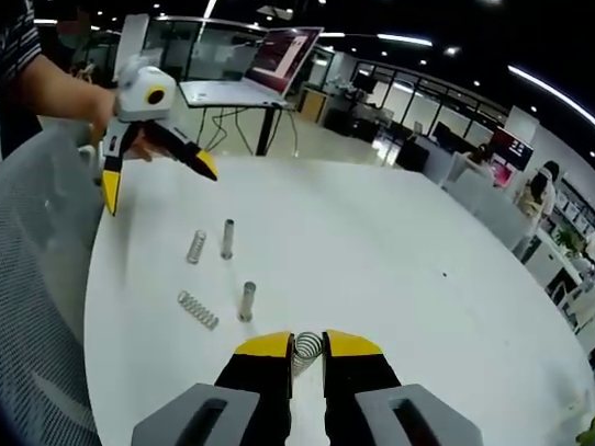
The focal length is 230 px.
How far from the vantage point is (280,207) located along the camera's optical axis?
441mm

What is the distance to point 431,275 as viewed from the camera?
0.394 meters

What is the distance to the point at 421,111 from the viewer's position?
4.356 m

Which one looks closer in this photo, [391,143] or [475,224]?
[475,224]

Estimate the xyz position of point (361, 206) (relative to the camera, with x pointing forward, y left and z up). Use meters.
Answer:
(0.541, -0.153, 0.040)

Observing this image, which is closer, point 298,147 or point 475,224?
point 475,224

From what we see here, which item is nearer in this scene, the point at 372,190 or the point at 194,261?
the point at 194,261

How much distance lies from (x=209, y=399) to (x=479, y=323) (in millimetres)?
474

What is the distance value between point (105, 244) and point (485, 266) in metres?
0.854

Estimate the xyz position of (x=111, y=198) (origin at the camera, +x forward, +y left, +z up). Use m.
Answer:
(0.180, 0.189, 0.027)

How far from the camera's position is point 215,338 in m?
0.210

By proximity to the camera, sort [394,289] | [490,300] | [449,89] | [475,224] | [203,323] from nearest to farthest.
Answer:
[203,323]
[394,289]
[490,300]
[475,224]
[449,89]

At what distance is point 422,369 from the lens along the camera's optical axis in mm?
224

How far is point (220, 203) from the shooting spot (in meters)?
0.402

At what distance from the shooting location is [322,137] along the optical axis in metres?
4.007

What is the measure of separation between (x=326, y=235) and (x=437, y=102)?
5.550 metres

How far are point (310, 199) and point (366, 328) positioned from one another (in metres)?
0.300

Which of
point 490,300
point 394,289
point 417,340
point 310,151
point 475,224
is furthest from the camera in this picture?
point 310,151

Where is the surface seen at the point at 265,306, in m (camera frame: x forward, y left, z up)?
(0.260, 0.038, -0.098)

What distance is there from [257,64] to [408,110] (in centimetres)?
516.1

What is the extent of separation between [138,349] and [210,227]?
0.702ft

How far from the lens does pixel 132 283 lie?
0.223 meters

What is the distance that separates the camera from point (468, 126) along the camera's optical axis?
146.89 inches
